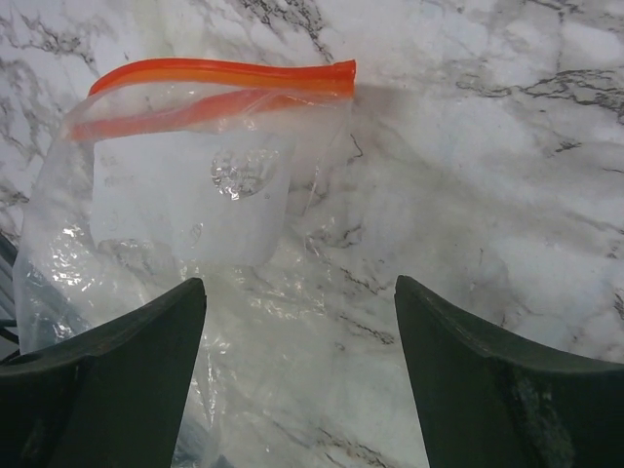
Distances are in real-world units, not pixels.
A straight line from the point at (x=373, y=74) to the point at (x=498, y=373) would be 14cm long.
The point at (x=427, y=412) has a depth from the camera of 11cm.
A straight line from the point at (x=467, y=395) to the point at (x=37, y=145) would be 40cm long.
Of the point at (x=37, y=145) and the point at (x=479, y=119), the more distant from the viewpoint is the point at (x=37, y=145).
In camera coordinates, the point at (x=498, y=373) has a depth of 7cm.
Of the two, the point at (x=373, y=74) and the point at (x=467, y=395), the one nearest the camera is the point at (x=467, y=395).
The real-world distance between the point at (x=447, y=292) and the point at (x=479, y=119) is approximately 8cm.
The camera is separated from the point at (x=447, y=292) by 18cm.
